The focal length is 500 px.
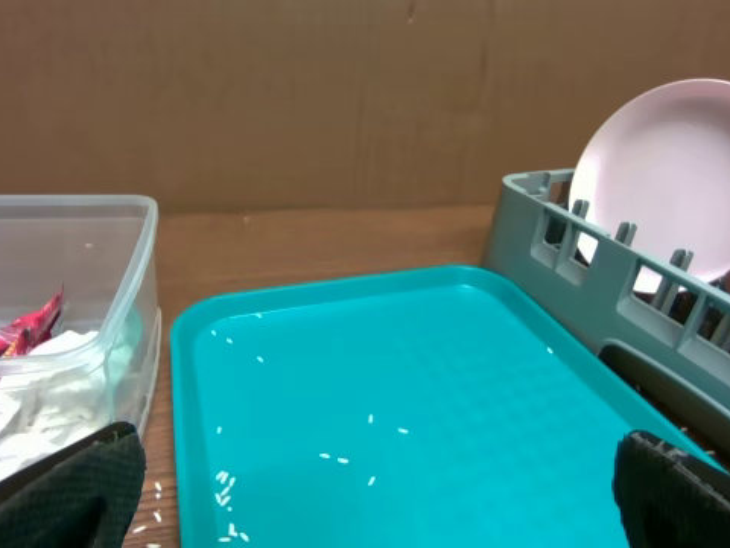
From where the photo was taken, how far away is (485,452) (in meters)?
0.31

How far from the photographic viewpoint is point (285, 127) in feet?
1.87

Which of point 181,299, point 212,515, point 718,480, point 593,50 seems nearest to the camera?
point 718,480

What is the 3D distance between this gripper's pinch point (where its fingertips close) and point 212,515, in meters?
0.21

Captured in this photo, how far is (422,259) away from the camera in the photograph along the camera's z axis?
530 mm

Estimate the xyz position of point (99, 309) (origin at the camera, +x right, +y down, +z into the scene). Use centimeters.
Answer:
(-20.1, 2.7, 38.0)

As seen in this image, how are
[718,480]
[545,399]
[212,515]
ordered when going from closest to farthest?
[718,480] < [212,515] < [545,399]

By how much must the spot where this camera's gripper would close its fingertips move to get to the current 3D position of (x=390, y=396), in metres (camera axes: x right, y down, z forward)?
(0.015, 0.051, 0.248)

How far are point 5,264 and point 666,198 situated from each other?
531 mm

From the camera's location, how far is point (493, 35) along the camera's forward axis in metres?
0.57

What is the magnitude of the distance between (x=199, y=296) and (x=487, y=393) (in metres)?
0.26

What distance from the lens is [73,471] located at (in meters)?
0.08

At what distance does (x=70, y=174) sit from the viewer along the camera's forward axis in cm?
54.7

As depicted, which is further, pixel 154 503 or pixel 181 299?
pixel 181 299

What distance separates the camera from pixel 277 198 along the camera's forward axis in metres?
0.61

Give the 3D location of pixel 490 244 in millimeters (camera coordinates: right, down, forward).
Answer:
(125, -29, 487)

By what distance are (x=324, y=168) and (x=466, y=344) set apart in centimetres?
30.7

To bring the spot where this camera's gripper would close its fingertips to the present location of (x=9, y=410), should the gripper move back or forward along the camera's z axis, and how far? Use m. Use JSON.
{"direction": "forward", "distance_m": 0.134}

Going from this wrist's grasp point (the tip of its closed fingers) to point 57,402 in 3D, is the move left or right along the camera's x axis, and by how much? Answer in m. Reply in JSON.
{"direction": "left", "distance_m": 0.145}

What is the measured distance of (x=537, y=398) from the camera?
0.35m

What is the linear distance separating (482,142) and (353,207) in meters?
0.19

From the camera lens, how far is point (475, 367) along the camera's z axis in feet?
1.24

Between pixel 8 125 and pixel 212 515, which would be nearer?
pixel 212 515

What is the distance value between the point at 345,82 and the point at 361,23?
63 mm

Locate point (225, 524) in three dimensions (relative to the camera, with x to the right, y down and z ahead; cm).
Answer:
(-7.2, 12.9, 25.6)

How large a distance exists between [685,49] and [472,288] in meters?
0.47

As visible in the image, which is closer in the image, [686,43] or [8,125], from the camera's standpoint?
[8,125]
